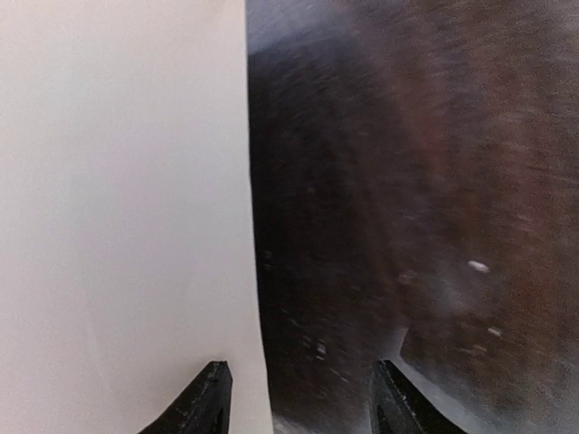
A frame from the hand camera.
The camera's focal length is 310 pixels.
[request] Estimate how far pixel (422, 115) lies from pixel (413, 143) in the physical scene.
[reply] Around 0.4in, point to point.
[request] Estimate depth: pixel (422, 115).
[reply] 3.4in from the camera.
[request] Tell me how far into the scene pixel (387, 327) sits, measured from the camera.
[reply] The camera is 4.1in from pixel (387, 327).
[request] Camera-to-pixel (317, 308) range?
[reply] 4.9in, roughly.
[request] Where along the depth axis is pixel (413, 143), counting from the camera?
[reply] Approximately 3.6in.
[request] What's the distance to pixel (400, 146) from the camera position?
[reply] The camera is 3.7in from pixel (400, 146).
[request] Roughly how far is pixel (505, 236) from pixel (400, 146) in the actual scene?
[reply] approx 1.7in
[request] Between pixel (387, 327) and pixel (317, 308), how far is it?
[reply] ~1.3in
